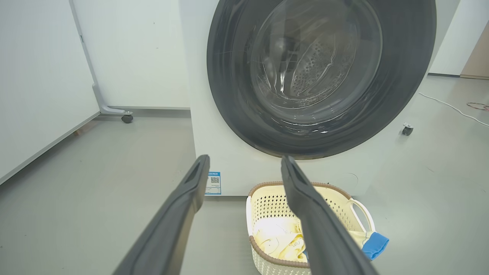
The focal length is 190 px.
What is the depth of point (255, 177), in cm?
60.2
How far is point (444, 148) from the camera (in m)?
0.989
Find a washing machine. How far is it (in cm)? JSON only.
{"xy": [308, 67], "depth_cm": 47.4}
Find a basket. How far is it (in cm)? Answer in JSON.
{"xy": [267, 205], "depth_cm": 57.2}
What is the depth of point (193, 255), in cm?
50.7
